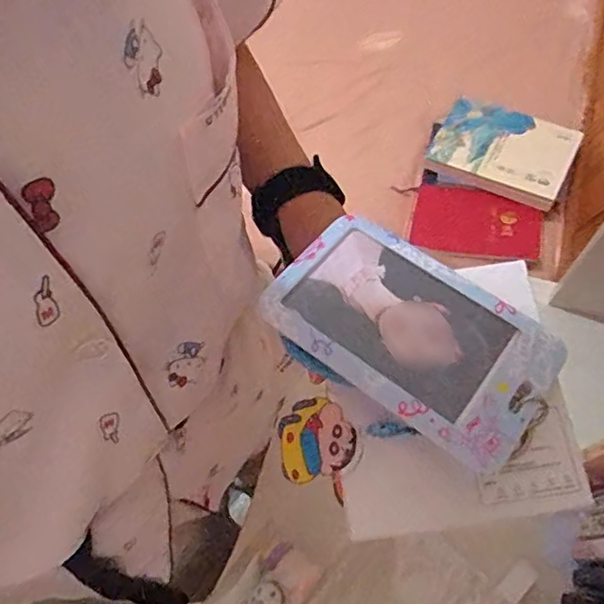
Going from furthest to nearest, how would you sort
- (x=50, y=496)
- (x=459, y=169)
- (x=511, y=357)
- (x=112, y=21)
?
(x=459, y=169) → (x=50, y=496) → (x=511, y=357) → (x=112, y=21)

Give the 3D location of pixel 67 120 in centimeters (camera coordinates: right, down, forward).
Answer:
(-8.0, -6.2, 20.4)

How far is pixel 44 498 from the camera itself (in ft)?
0.946

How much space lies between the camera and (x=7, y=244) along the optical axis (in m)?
0.200

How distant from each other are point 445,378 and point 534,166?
3.132 feet

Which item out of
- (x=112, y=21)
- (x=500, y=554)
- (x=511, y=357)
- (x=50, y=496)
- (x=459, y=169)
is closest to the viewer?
(x=112, y=21)

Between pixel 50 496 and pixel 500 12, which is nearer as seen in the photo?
pixel 50 496

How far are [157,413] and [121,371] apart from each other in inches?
1.61

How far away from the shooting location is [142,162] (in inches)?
9.14

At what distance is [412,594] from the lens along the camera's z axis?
1.931 feet

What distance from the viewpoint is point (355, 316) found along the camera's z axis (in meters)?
0.233

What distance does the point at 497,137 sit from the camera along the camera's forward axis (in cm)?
105.9

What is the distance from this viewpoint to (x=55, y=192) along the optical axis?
208 millimetres

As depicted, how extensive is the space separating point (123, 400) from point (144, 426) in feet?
0.083

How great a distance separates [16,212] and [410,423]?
152 millimetres

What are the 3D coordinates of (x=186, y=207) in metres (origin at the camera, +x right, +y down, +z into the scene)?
(-0.052, -0.042, 0.266)

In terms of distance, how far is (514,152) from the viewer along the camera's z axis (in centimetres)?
108.1

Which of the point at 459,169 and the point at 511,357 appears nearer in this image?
the point at 511,357

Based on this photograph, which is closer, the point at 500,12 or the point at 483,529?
the point at 483,529

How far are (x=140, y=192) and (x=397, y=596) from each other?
515 mm

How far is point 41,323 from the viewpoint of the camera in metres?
0.224

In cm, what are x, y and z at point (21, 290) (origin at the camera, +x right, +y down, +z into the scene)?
(-10.0, -0.4, 21.2)

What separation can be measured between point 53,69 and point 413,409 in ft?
0.547
